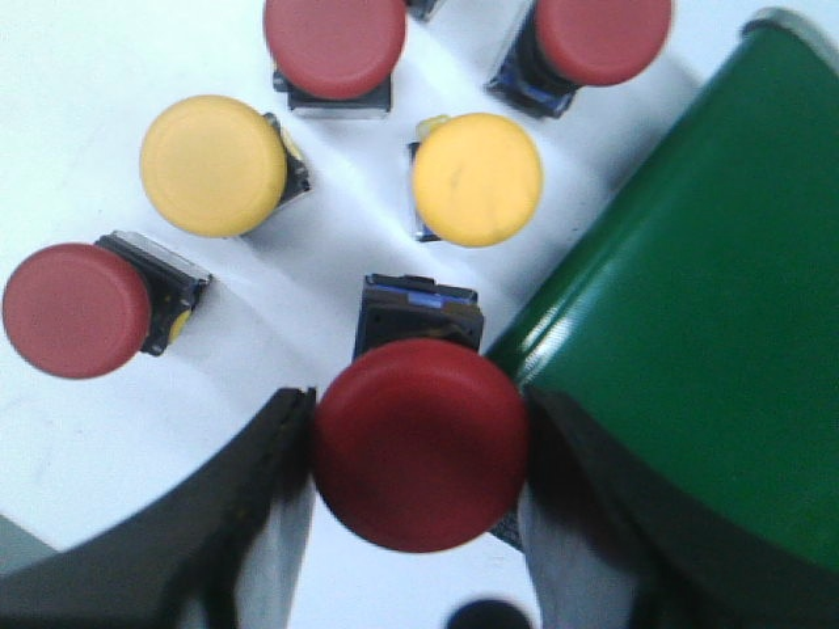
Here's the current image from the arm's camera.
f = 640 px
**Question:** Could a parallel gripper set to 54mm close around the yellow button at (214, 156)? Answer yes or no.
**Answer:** yes

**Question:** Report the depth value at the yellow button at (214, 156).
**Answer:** 175mm

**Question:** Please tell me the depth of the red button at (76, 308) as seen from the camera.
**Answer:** 177mm

